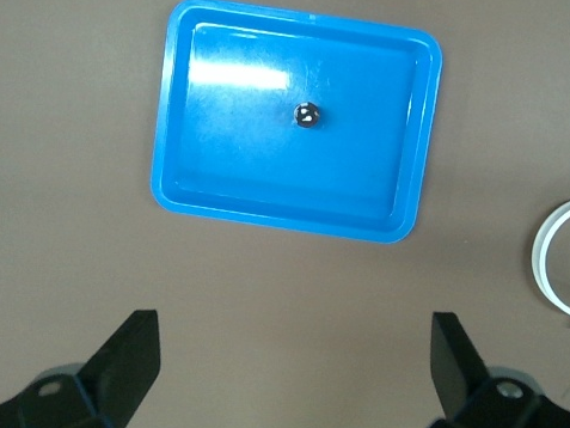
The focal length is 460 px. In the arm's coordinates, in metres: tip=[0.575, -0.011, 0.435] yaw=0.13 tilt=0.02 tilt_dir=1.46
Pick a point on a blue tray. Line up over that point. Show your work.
Blue tray: pixel (294, 127)
Going straight down, the gripper lands at: (314, 189)
Offset right in the picture ~ -0.025 m
Offset up in the picture ~ 0.081 m
Picture right, in the arm's axes = (cos(yaw), sin(yaw)) = (cos(0.13), sin(0.13)) = (0.992, 0.130)
Picture up, in the arm's axes = (-sin(yaw), cos(yaw)) = (-0.130, 0.992)
Move = offset right * picture right + offset up * picture up = -0.025 * (0.992, 0.130) + 0.081 * (-0.130, 0.992) = (-0.035, 0.077) m
Target = tip + move = (0.575, -0.011) + (-0.035, 0.077) = (0.540, 0.066) m
Length of the move = sqrt((-0.035)**2 + 0.077**2) = 0.085 m
Lined up to begin with (within 0.02 m)? 0.085 >= 0.02, so no
